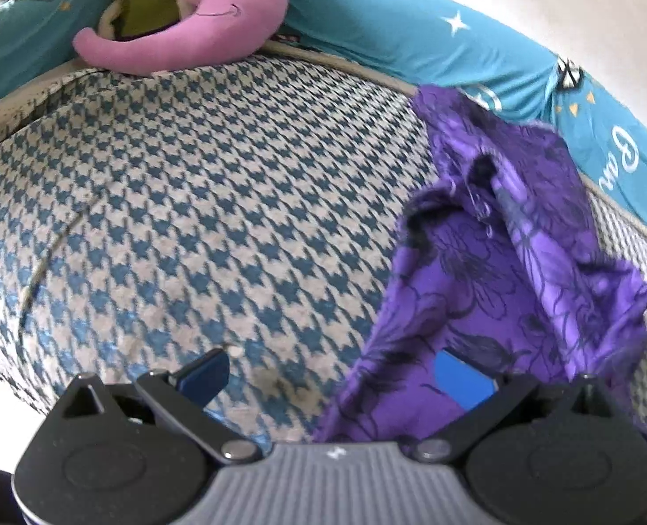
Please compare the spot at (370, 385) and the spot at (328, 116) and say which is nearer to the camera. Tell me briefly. The spot at (370, 385) is nearer.
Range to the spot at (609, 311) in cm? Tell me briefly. Roughly 19.2 cm.
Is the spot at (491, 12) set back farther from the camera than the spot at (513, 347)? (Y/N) Y
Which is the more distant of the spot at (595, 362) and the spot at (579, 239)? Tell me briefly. Farther: the spot at (579, 239)
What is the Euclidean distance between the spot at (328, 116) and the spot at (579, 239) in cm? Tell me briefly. I get 29.3 cm.
